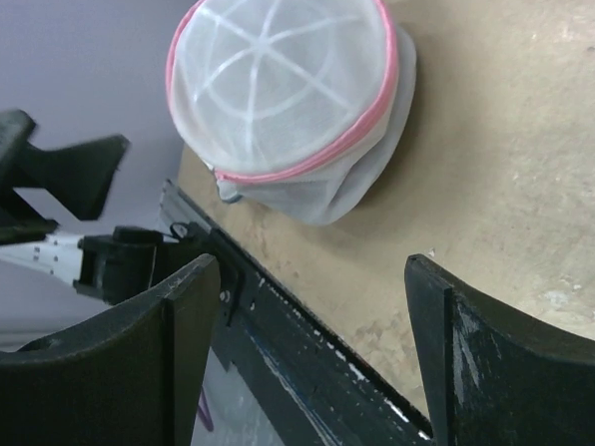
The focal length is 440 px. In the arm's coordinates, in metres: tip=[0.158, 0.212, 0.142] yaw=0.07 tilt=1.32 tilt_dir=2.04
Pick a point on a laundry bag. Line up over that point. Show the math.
Laundry bag: at (292, 60)
Spot straight below the gripper: (532, 276)
Gap right in the picture ≈ -0.072 m
Gap up in the picture ≈ 0.126 m
Picture right, in the arm's axes = (cos(yaw), sin(yaw)) = (cos(0.07), sin(0.07)) = (0.998, 0.070)
Picture up, in the arm's axes = (-sin(yaw), cos(yaw)) = (-0.070, 0.998)
Move = gap right * picture right + gap up * picture up = -0.072 * (0.998, 0.070) + 0.126 * (-0.070, 0.998) = (-0.081, 0.121) m
Goal = tip + move = (0.158, 0.212) + (-0.081, 0.121) = (0.077, 0.333) m
Distance to move = sqrt((-0.081)^2 + 0.121^2) = 0.146 m
Lined up to begin with (within 0.02 m)? 0.146 >= 0.02, so no
